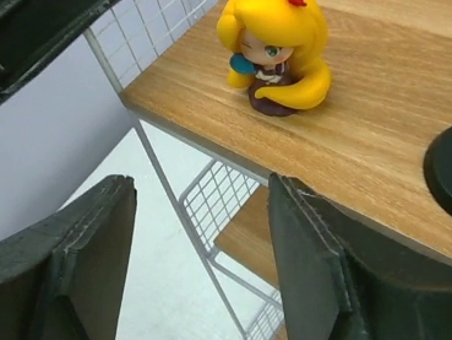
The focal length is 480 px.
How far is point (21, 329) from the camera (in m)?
0.070
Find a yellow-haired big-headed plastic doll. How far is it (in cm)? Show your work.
Pixel: (272, 26)
Edge pixels: (233, 54), (327, 33)
Apparent size = √((327 − 233)² + (54 − 33)²) = 96 px
Real size ≈ 3.6 cm
Distance = focal length × real size / apparent size = 480 × 3.6 / 96 = 18.0 cm
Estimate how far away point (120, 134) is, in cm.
83.2
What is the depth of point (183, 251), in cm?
62.8
